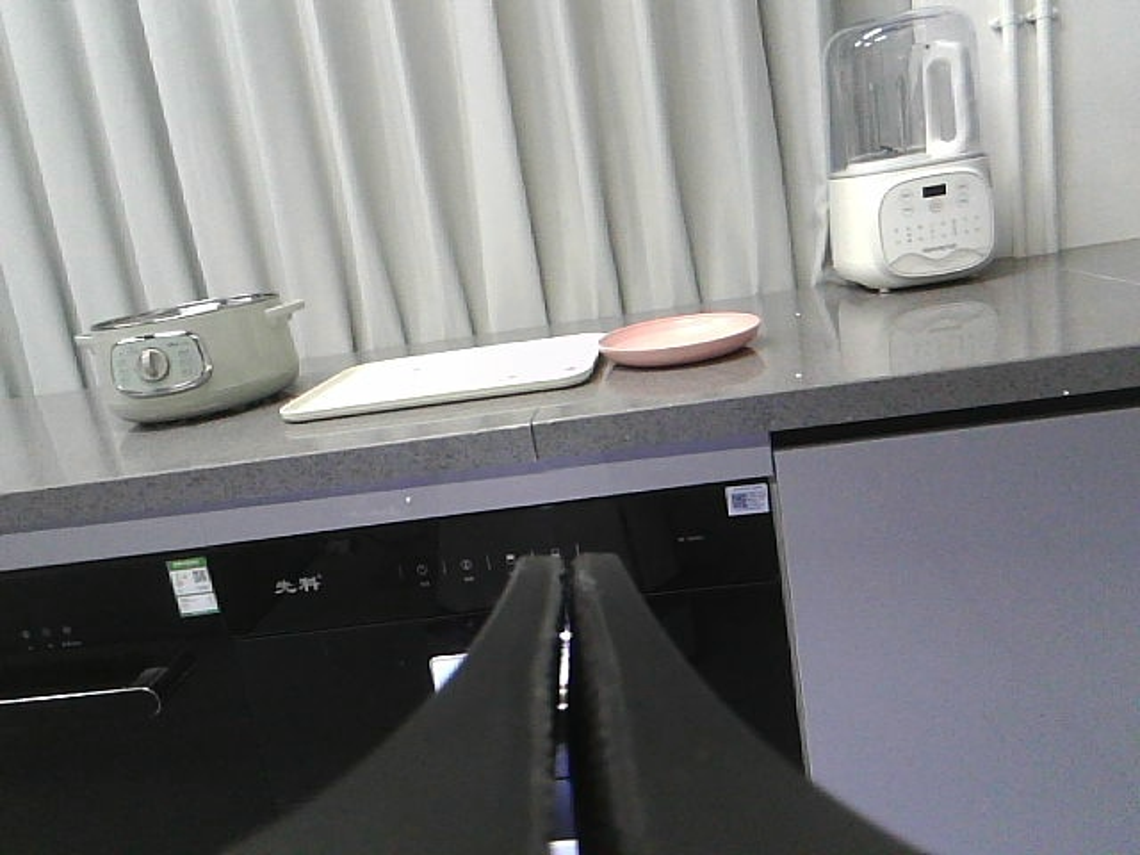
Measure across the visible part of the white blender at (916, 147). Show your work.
Physical span ~ 21.5 cm
Endpoints: (831, 154), (978, 143)
Span in the image = sqrt((978 - 831)**2 + (154 - 143)**2) = 147 px
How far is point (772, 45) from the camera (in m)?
1.355
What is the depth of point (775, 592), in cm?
88.6
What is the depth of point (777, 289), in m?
1.434
